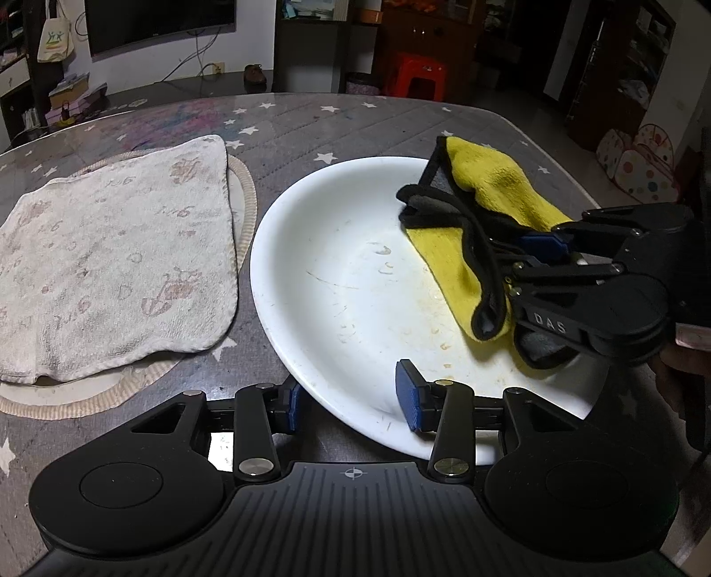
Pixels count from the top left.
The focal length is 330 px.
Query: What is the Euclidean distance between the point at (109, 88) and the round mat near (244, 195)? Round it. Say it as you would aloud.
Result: Two hundred thirty-seven centimetres
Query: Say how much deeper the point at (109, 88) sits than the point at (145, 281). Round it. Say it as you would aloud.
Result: One hundred twenty-seven centimetres
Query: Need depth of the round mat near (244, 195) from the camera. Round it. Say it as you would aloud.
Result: Twenty-six centimetres
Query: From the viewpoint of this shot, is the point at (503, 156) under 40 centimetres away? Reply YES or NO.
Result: YES
